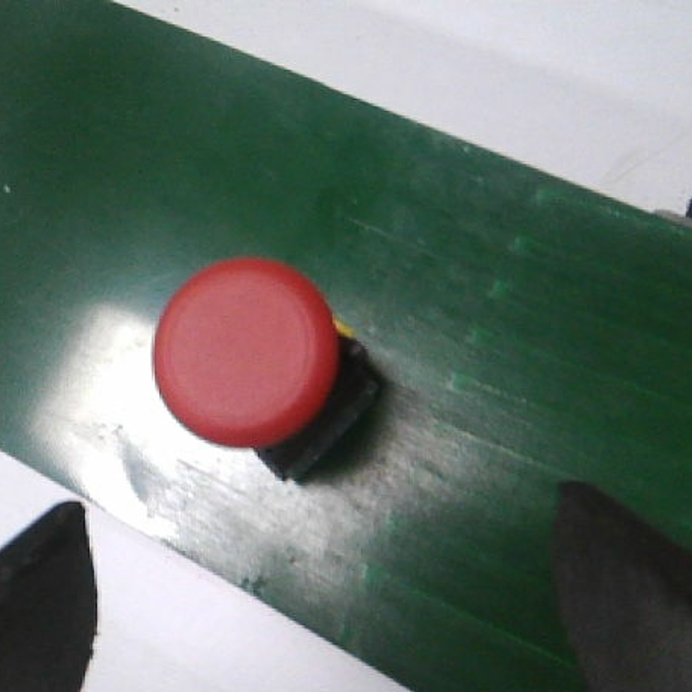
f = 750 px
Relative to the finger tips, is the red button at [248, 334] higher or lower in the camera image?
higher
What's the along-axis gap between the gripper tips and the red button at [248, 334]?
4.2 cm
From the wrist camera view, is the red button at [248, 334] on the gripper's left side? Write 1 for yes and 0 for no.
1
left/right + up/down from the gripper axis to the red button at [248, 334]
left 1.7 cm / up 2.1 cm
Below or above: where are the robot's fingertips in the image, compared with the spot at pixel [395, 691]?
above
